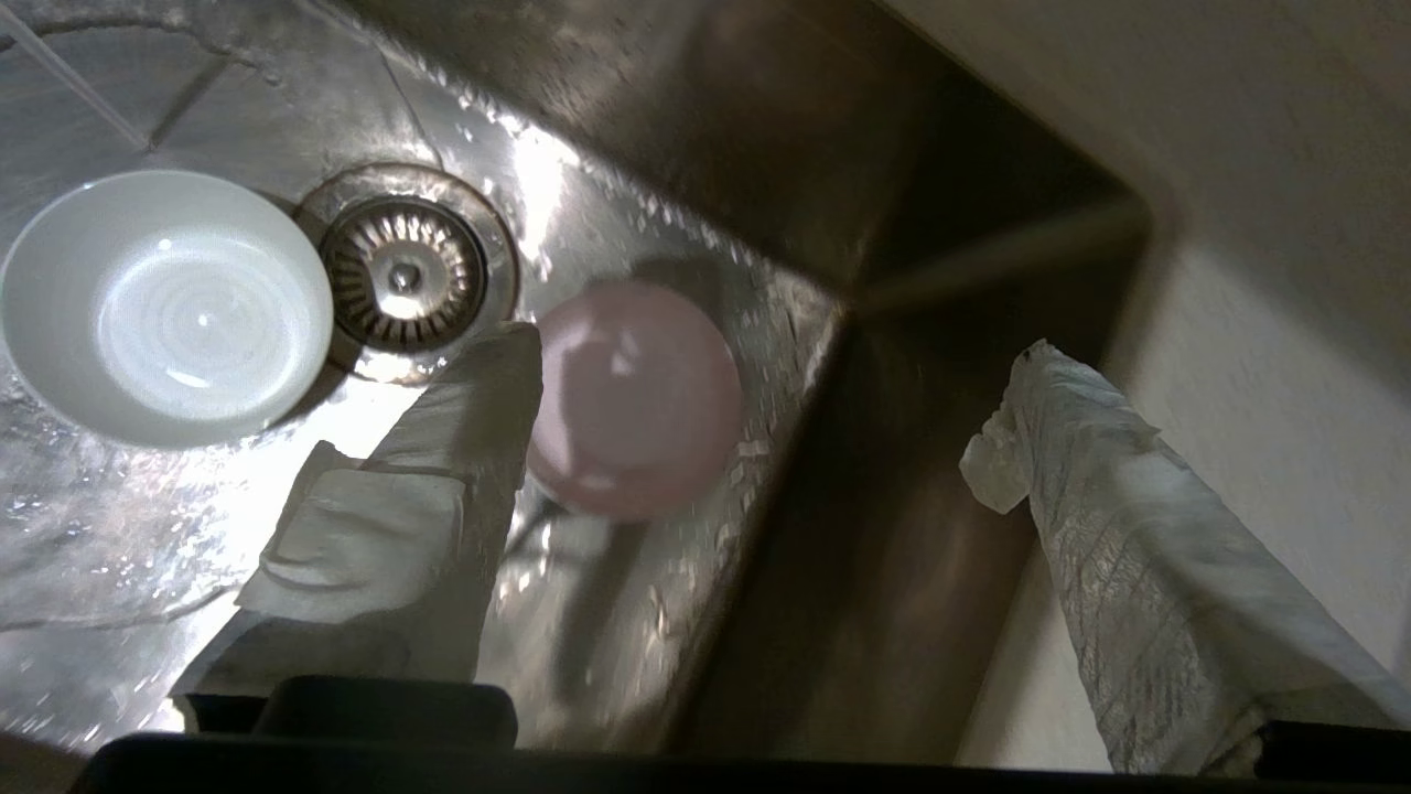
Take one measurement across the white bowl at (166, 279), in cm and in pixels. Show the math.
Real size ≈ 13.0 cm
Opposite edges: (166, 171), (166, 446)
Size in the image = 446 - 171 = 275 px
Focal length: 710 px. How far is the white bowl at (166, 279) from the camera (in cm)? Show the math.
Depth = focal length × real size / size in the image = 710 × 13.0 / 275 = 33.6 cm
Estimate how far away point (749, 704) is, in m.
0.361
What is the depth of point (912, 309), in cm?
39.3
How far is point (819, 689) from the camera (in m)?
0.320
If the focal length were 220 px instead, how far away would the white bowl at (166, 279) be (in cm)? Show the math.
Depth = focal length × real size / size in the image = 220 × 13.0 / 275 = 10.4 cm
